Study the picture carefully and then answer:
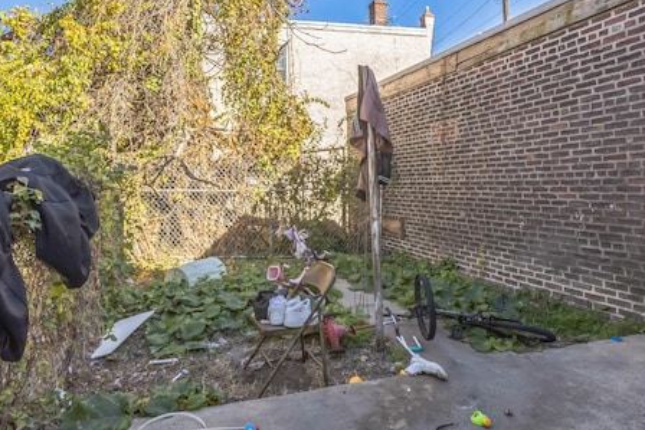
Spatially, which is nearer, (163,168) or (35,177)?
(35,177)

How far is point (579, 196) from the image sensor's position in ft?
14.9

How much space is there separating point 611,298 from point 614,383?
1.61m

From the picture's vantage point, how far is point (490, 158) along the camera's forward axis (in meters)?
5.67

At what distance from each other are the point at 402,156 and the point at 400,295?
9.86 ft

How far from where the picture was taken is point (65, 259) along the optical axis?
203cm

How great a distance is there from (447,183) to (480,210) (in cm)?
81

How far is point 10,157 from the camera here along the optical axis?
4.52 meters

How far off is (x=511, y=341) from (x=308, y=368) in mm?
1800

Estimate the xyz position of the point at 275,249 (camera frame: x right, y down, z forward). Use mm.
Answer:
(-879, 624, 8041)

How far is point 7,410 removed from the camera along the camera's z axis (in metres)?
2.11

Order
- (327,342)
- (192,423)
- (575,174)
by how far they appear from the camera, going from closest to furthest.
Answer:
(192,423)
(327,342)
(575,174)

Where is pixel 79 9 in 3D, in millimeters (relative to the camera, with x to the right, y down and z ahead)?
(-3973, -3372, 6687)

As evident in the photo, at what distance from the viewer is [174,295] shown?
521cm

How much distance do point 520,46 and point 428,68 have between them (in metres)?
1.87

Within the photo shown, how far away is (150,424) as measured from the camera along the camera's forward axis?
2432mm

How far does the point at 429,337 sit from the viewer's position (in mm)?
3881

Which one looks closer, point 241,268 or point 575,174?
point 575,174

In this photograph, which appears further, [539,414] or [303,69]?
[303,69]

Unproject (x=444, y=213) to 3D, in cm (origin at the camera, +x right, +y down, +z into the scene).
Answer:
(185, -4, 664)

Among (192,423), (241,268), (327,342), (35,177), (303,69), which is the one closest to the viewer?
(35,177)

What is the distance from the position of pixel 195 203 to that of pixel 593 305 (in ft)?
19.4

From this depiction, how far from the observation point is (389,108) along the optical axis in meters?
7.96
